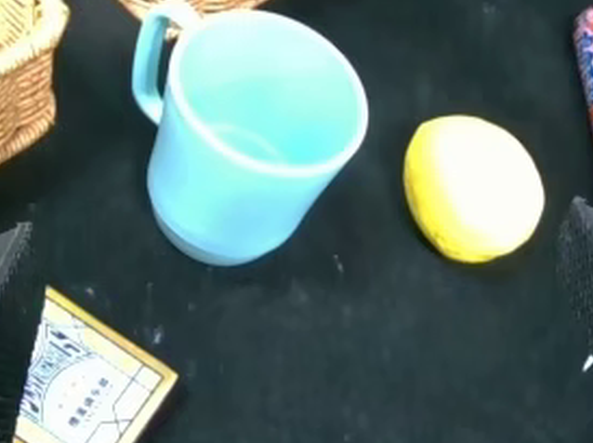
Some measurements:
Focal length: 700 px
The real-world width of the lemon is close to 63 mm.
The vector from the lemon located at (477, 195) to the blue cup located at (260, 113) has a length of 114 mm.
